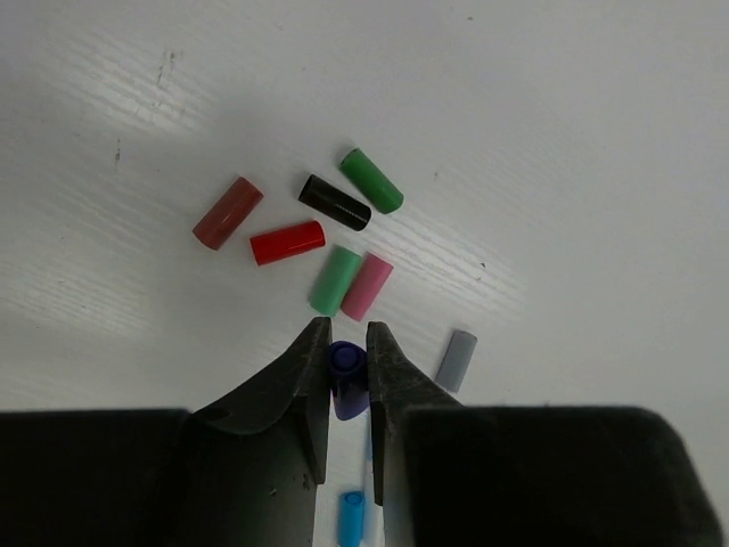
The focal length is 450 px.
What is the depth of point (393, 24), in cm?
18.3
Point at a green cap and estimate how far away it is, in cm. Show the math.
Position in the image: (355, 165)
Edge pixels: (346, 155), (397, 209)
Apparent span = sqrt((397 - 346)^2 + (209 - 155)^2) = 74 px
True span: about 3.2 cm
Distance from the camera = focal length * true span / apparent span = 450 * 3.2 / 74 = 19.5 cm
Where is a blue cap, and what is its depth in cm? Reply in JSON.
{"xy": [350, 500], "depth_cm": 23.5}
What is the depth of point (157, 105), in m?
0.165
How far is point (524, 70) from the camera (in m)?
0.207
